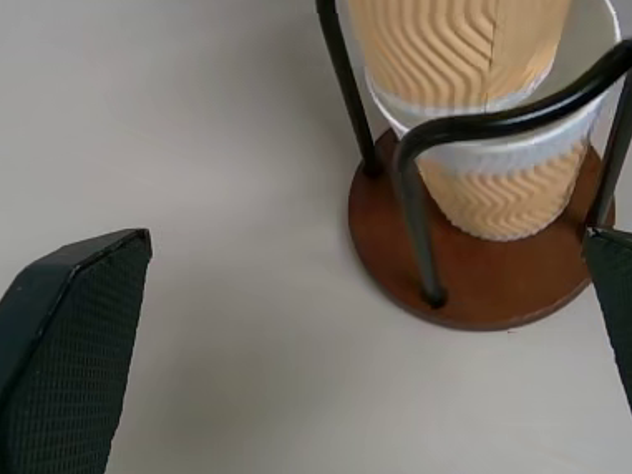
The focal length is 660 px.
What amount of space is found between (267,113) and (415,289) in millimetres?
116

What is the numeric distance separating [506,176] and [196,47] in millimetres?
207

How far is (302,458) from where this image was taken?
248mm

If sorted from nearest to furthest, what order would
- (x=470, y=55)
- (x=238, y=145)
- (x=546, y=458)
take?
(x=470, y=55)
(x=546, y=458)
(x=238, y=145)

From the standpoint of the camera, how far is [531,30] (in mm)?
154

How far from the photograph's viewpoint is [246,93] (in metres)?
0.323

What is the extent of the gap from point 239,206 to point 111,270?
0.211 meters

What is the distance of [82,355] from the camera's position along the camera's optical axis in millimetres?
77

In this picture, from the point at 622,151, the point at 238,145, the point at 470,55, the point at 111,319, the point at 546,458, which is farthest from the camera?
the point at 238,145

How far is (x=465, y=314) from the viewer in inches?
9.96

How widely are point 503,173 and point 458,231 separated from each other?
70mm

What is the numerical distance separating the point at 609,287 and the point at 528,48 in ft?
0.265

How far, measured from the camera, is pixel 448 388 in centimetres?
24.9

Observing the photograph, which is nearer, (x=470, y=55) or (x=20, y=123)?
(x=470, y=55)

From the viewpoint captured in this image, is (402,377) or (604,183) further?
(402,377)

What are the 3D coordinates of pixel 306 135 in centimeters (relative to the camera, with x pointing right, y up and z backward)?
(-0.5, 4.8, -30.6)

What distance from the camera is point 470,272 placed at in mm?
259

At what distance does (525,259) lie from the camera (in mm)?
256

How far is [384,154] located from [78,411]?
22.5 centimetres

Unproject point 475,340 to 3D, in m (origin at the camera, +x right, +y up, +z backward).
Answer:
(0.061, -0.039, -0.254)

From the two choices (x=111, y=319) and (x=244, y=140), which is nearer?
(x=111, y=319)

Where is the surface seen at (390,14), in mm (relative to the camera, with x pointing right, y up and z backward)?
(17, 52, -151)

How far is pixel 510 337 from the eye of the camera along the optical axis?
0.252 metres
